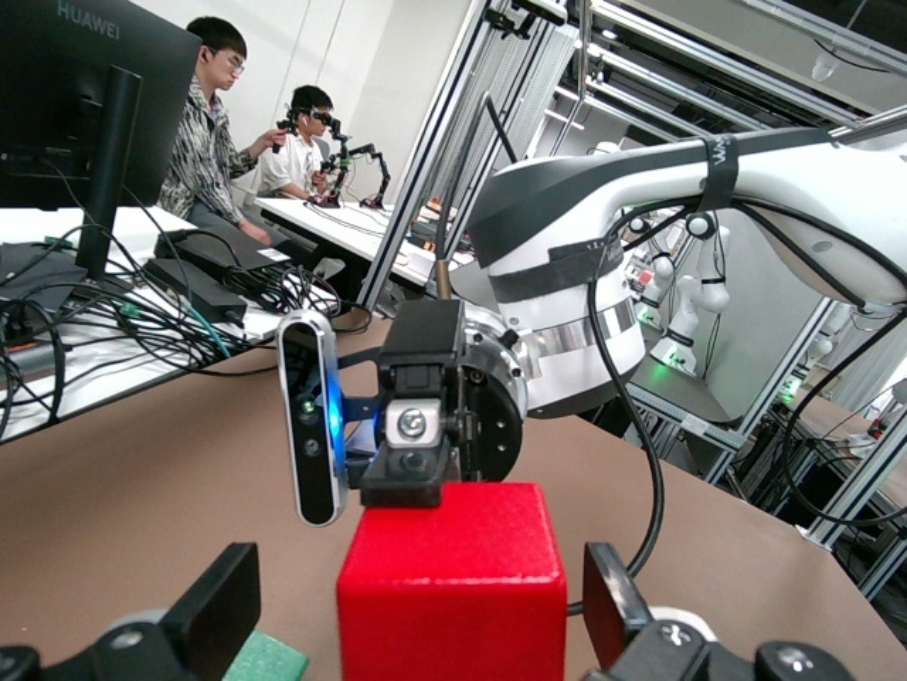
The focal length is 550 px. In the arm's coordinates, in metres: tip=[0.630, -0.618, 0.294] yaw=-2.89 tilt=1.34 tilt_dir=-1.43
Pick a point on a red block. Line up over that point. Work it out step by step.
Red block: at (451, 586)
Spot straight below the gripper: (423, 554)
Error right in the image ≈ 0.001 m
Error up in the image ≈ -0.030 m
Image right, in the arm's axes = (cos(yaw), sin(yaw)) = (cos(-2.89), sin(-2.89)) = (-0.969, -0.249)
Image up, in the arm's axes = (-sin(yaw), cos(yaw)) = (0.249, -0.969)
Move = error right × image right + error up × image up = 0.001 × (-0.969, -0.249) + (-0.030) × (0.249, -0.969) = (-0.008, 0.029) m
Target = tip + move = (0.630, -0.618) + (-0.008, 0.029) = (0.622, -0.589) m
Distance to move = √((-0.008)² + 0.029²) = 0.030 m
Lined up already (within 0.02 m)? 0.030 ≥ 0.02, so no
